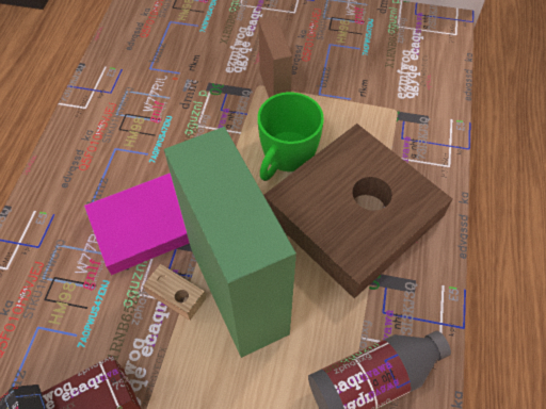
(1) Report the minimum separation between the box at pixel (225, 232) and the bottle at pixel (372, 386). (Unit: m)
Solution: 0.057 metres
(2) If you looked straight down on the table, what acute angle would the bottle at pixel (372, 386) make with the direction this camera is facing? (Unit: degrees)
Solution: 65°
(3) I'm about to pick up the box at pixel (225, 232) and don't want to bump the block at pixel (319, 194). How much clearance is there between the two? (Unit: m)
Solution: 0.045 metres
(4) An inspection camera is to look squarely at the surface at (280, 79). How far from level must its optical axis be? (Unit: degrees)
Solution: 0°
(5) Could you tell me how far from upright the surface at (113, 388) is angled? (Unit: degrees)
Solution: 90°
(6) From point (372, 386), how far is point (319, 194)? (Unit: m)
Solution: 0.243 metres
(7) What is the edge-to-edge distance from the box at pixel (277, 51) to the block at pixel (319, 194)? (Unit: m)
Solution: 0.107 metres
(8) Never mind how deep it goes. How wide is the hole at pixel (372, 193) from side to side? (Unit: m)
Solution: 0.050 metres
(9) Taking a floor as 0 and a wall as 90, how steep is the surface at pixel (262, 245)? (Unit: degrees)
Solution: 0°
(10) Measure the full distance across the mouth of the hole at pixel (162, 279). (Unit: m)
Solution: 0.012 metres
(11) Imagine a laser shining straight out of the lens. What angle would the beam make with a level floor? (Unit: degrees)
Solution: 59°
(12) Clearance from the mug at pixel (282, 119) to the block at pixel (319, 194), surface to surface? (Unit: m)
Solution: 0.008 metres
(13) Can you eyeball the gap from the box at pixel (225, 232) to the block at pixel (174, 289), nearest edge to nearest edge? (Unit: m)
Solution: 0.008 metres
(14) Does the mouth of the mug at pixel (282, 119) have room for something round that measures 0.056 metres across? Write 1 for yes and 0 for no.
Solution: 1
